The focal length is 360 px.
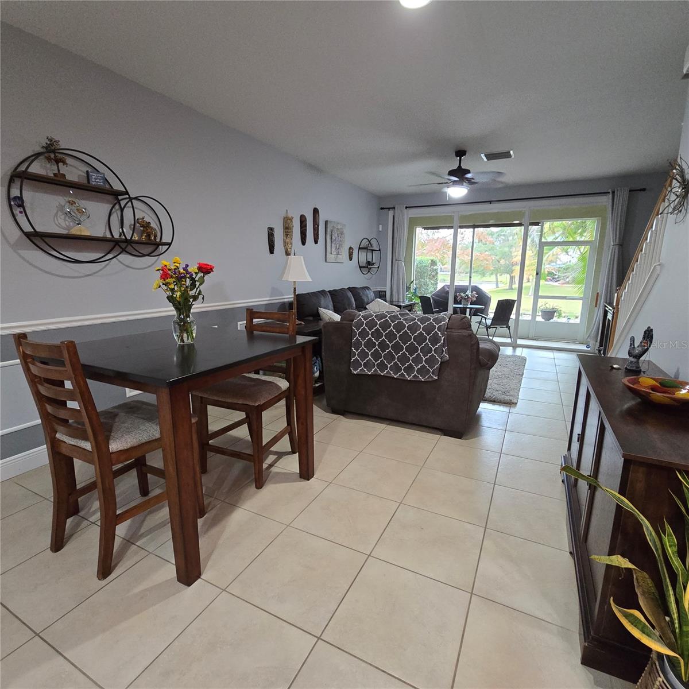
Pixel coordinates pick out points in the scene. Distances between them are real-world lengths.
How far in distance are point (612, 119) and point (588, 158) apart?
1296mm

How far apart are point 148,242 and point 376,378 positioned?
2.08 metres

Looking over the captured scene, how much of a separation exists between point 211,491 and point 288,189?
11.9ft

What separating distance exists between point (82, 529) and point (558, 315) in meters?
7.43

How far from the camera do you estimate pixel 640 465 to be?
3.33ft

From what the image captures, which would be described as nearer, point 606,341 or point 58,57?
point 58,57

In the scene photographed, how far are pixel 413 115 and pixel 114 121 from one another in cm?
240

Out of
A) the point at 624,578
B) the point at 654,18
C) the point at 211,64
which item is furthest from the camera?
the point at 211,64

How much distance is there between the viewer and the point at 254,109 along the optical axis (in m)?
3.18

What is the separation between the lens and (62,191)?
7.65 feet

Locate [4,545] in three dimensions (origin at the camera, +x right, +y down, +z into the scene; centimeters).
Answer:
(-156, 93, 167)

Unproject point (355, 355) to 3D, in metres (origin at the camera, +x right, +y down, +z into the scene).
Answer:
(0.08, 0.08, 2.87)

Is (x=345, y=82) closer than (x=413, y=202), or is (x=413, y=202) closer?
(x=345, y=82)

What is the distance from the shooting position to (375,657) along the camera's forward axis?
1206 millimetres

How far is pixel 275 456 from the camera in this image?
251cm

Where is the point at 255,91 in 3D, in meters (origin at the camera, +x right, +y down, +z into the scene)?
(-0.70, -1.99, 2.84)

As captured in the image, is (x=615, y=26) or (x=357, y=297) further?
(x=357, y=297)

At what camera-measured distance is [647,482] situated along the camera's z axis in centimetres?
102

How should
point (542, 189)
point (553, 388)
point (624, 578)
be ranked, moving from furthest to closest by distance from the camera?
point (542, 189), point (553, 388), point (624, 578)

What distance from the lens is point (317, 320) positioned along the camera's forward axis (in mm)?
4520

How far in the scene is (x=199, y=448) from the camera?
2.19 metres

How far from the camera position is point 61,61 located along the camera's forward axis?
2273mm

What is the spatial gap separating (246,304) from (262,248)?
687mm
